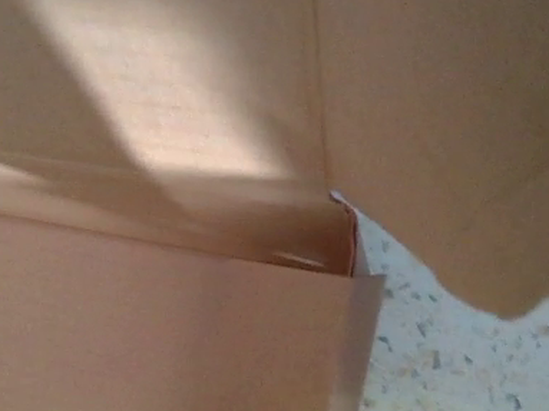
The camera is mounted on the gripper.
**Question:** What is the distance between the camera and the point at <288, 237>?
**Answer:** Roughly 13.6 centimeters.

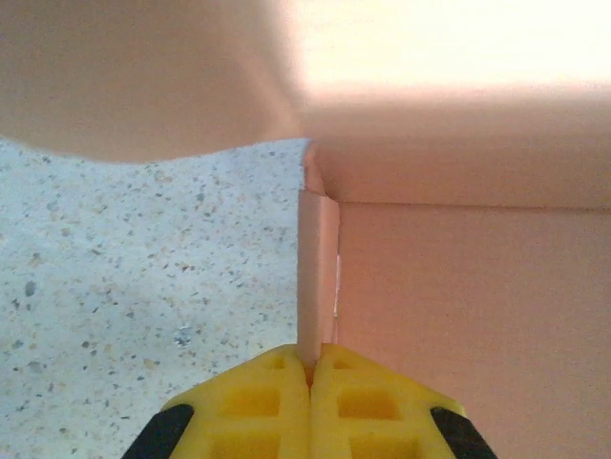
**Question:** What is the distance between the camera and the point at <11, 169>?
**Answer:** Roughly 14.5 centimeters.

